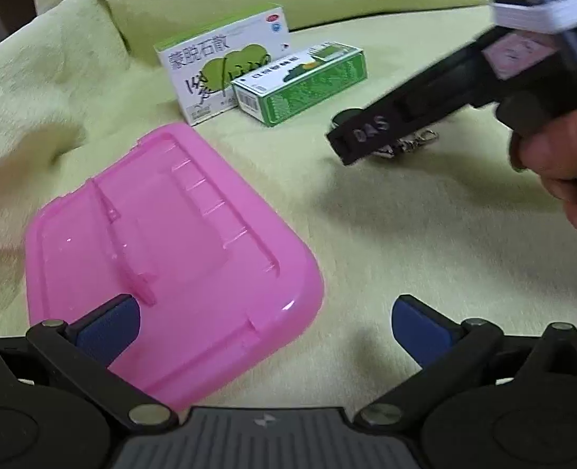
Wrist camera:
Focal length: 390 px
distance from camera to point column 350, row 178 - 10 inches
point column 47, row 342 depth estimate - 3 inches
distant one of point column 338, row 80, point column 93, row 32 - point column 93, row 32
